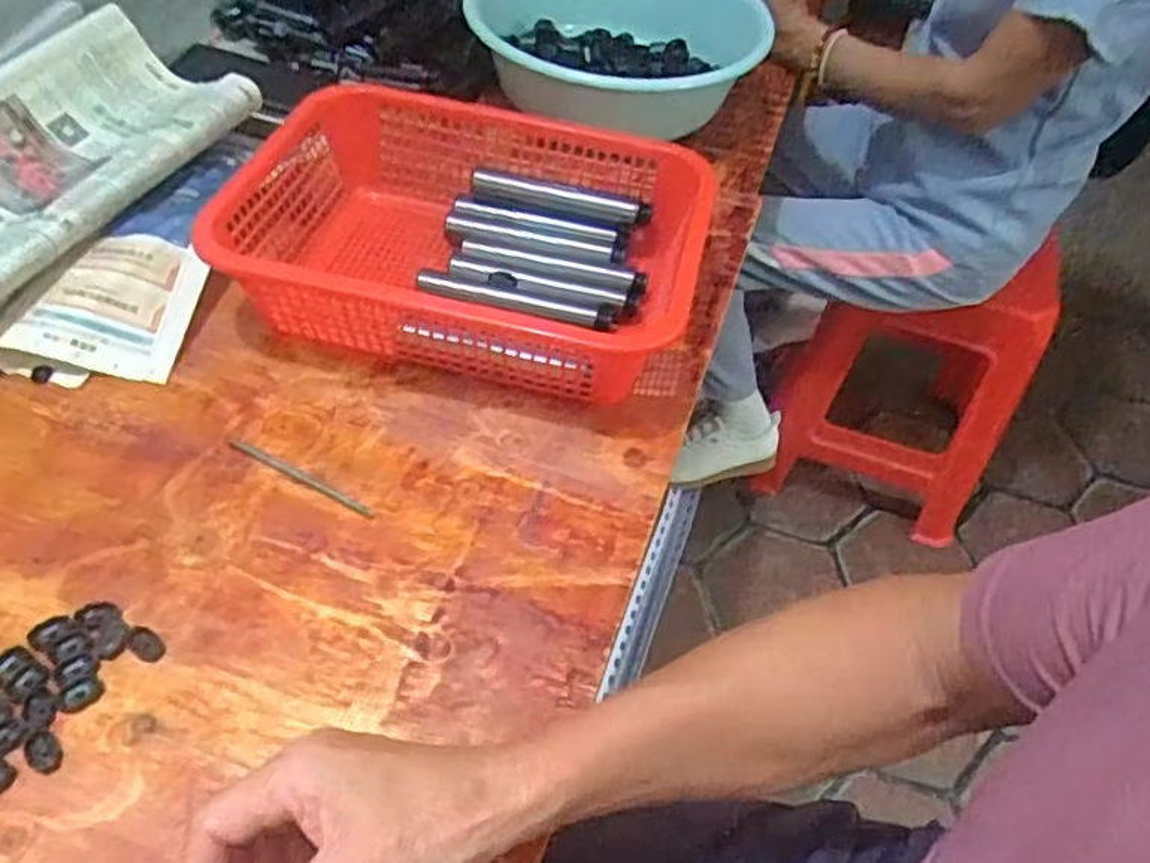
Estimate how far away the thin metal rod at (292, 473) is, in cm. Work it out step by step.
Endpoints: (230, 441), (372, 515)
Physical size ~ 10.5 cm
Size in the image = sqrt((372 - 230)**2 + (515 - 441)**2) = 160 px
Focal length ~ 840 px
Distance = focal length * physical size / size in the image = 840 * 10.5 / 160 = 55.1 cm
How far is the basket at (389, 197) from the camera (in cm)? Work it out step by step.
Endpoints: (198, 213), (688, 322)
Physical size ~ 39.1 cm
Size in the image = sqrt((688 - 198)**2 + (322 - 213)**2) = 502 px
Distance = focal length * physical size / size in the image = 840 * 39.1 / 502 = 65.4 cm
